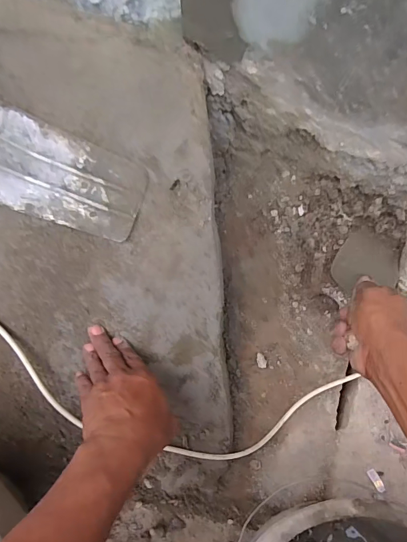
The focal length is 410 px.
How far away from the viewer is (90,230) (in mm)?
518

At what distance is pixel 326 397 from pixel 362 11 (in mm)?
428

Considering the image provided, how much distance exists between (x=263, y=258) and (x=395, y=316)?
25.6 cm

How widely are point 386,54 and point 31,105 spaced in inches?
14.21

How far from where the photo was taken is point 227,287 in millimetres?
619

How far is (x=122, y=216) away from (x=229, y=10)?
0.709 ft

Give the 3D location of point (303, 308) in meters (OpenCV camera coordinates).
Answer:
(0.153, 0.064, 0.624)

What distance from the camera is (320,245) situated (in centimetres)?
66.0

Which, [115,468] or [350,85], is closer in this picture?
[115,468]

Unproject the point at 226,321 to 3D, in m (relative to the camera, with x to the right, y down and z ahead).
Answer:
(0.034, 0.082, 0.604)

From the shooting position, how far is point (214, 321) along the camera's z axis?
52.2 cm

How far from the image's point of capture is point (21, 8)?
52.6cm

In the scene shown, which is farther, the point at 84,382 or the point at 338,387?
the point at 338,387

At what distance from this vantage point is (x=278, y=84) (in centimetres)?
51.5

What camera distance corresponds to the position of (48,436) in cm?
50.3

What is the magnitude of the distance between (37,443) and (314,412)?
1.259 feet

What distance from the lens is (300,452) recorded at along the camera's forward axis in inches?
21.44

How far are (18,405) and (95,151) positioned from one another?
0.315 meters

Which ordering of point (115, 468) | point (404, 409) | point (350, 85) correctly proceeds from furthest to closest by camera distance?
point (350, 85) > point (404, 409) > point (115, 468)

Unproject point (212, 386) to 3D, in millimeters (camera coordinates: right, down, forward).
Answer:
(13, 156, 519)

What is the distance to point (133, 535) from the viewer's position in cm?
48.7

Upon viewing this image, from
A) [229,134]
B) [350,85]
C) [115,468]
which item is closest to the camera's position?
[115,468]

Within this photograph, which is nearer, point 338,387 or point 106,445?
point 106,445
